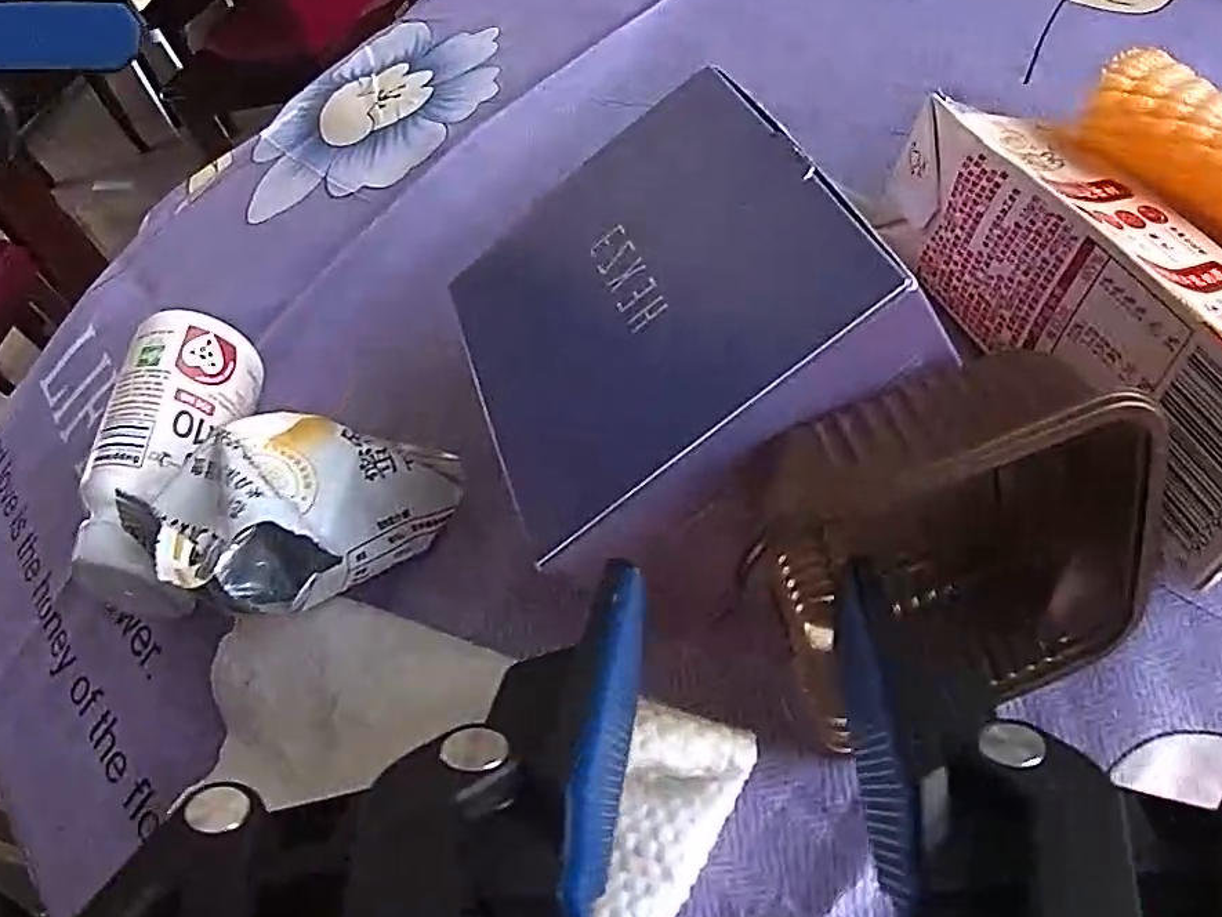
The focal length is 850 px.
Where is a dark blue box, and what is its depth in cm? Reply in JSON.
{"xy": [692, 298], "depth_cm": 14.0}
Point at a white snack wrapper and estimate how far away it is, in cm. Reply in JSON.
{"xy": [286, 510], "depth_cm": 15.8}
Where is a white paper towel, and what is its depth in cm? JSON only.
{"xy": [323, 696], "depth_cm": 15.6}
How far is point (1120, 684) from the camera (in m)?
0.145
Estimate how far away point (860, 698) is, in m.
0.091
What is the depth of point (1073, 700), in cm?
14.6
